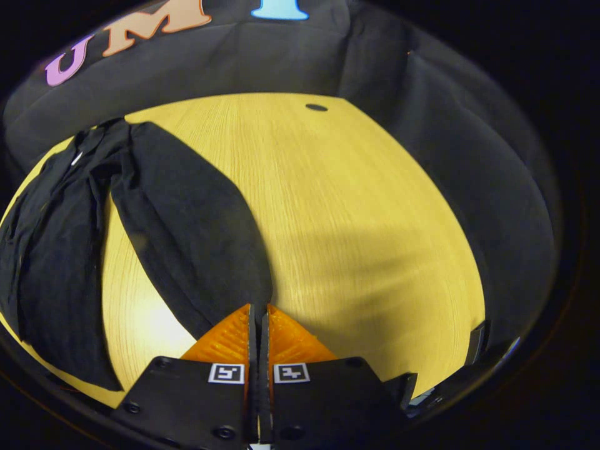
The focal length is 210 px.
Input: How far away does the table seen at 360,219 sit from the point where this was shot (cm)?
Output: About 24.3 centimeters
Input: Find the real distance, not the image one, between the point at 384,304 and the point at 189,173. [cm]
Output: About 28.1 centimeters
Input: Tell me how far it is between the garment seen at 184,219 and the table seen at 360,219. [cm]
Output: About 19.7 centimeters
